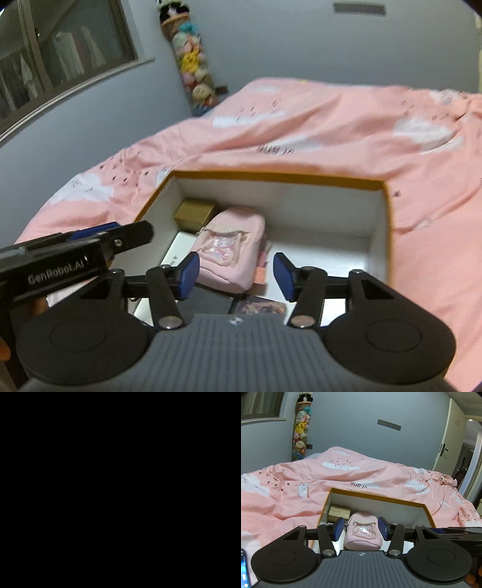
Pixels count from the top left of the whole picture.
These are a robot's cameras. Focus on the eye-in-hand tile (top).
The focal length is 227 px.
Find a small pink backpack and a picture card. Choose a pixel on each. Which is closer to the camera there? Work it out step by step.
Small pink backpack: at (232, 247), depth: about 28.4 cm
Picture card: at (262, 308), depth: about 25.1 cm
Compare the depths: 25.1 < 28.4
Answer: picture card
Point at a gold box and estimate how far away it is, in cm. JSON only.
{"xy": [195, 212], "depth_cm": 34.3}
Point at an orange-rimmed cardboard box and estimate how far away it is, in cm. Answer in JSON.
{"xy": [271, 176], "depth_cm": 27.2}
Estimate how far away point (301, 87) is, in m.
0.866
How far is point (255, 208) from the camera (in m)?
0.329
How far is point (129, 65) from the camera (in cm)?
132.9
